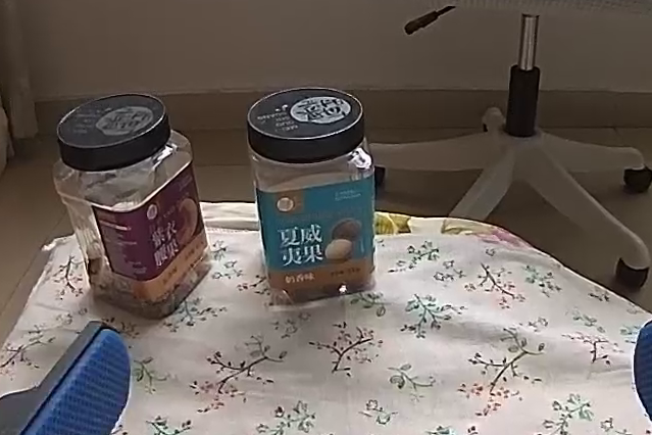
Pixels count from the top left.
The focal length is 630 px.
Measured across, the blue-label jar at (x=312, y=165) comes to 91 mm.
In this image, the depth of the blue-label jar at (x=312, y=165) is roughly 471 mm.
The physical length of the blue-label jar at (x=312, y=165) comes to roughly 175 mm.
